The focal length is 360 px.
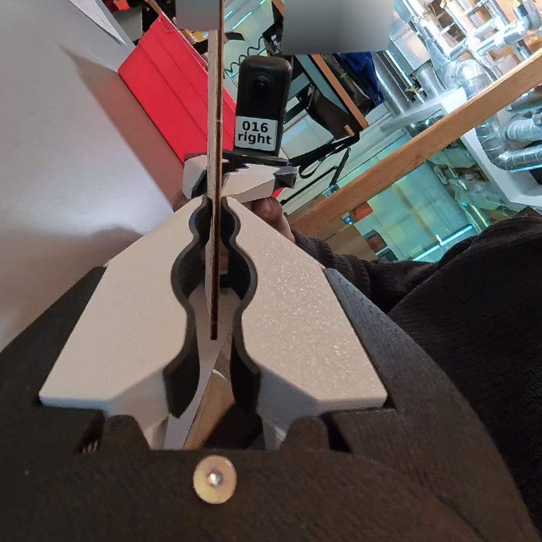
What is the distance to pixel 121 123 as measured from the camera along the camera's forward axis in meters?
0.374

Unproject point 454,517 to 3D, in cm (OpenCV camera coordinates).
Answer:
(2.3, 3.1, 5.5)

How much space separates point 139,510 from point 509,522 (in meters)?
0.050

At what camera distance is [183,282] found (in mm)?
94

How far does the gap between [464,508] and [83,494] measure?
5.3cm

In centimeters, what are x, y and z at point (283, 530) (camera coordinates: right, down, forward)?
(0.1, 3.2, 5.0)

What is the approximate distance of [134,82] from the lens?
46.8 cm

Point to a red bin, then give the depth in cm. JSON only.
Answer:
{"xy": [172, 91], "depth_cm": 46.1}

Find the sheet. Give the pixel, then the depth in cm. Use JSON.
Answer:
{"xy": [217, 82], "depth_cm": 12.9}

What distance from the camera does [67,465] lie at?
0.168 feet

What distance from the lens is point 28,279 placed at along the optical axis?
0.513ft

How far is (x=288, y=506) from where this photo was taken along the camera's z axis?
2.05 inches

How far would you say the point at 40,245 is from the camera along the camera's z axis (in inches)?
6.79

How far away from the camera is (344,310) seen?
8.7cm
